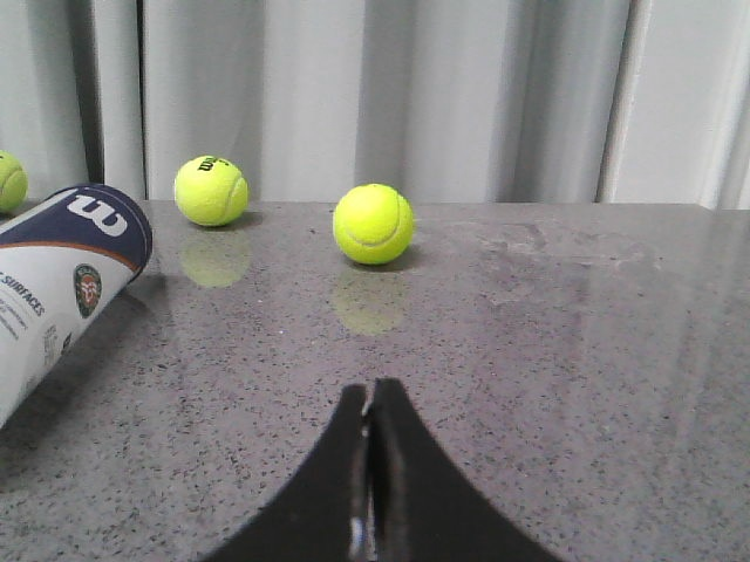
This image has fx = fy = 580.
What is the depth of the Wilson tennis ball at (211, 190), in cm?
52.5
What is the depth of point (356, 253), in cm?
46.3
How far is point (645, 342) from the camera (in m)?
0.37
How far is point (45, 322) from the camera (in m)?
0.27
